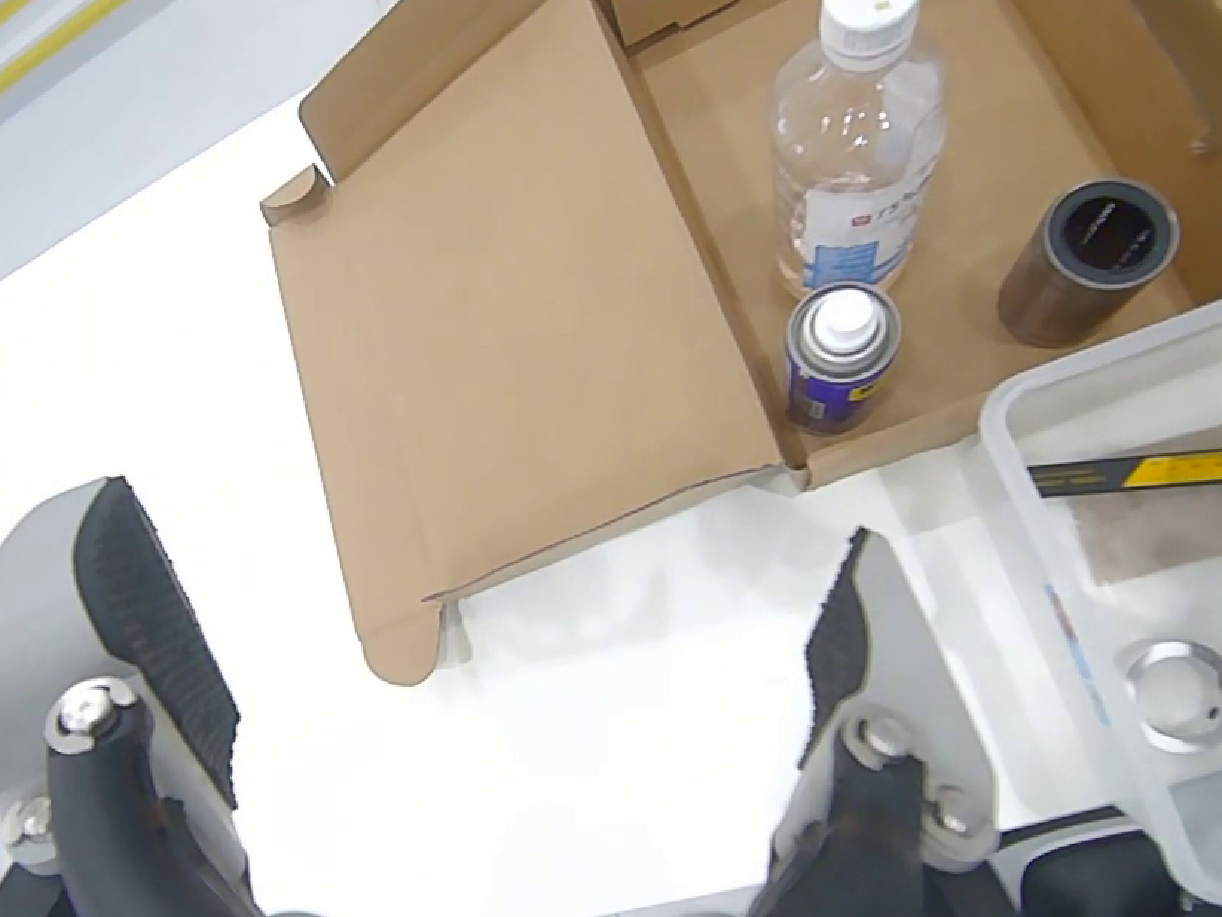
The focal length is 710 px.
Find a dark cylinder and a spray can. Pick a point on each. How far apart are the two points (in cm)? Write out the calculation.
Dark cylinder: at (1088, 274), depth ~ 28.3 cm
Spray can: at (843, 357), depth ~ 28.3 cm
Offset in the image plane ~ 11.1 cm
Depth offset = 28.3 - 28.3 = 0.0 cm
Total distance = sqrt(offset in the image plane**2 + depth offset**2) = sqrt(11.1**2 + 0.0**2) = 11.1 cm
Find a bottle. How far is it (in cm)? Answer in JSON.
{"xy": [858, 150], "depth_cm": 25.7}
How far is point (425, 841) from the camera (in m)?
0.419
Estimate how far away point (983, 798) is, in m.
0.084
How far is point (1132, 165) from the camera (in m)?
0.333
